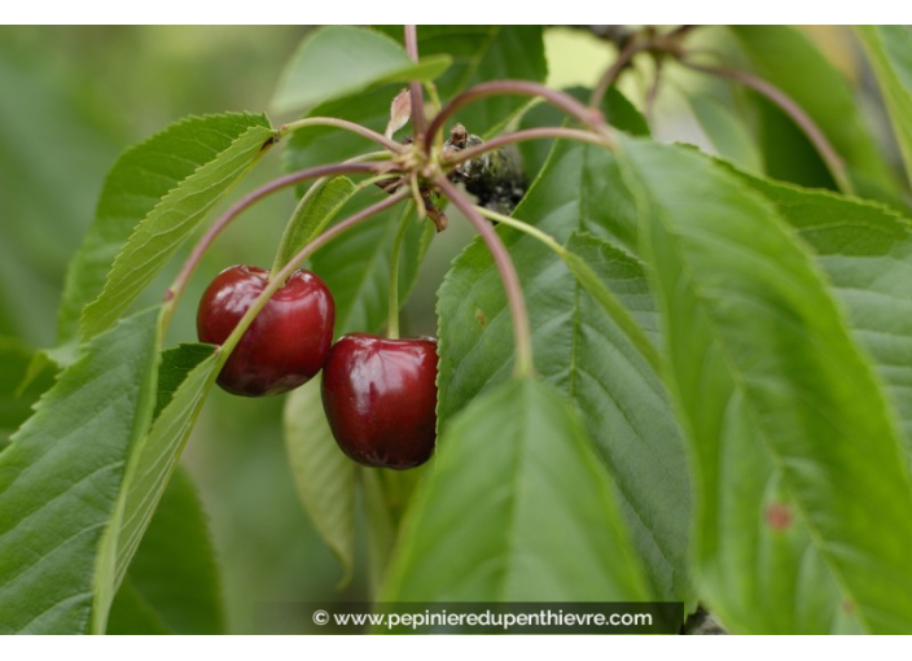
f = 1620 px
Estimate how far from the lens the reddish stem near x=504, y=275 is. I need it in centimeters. 25.4 centimeters
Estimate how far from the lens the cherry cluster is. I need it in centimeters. 29.2 centimeters
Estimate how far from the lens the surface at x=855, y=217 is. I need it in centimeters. 29.9 centimeters
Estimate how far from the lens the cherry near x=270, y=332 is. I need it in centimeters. 28.8 centimeters
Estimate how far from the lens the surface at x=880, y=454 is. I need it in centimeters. 23.6 centimeters
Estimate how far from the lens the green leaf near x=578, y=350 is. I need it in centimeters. 29.1 centimeters
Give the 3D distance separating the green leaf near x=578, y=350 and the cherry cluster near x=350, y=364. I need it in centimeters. 4.1 centimeters
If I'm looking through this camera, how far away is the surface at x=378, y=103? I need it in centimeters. 35.9 centimeters
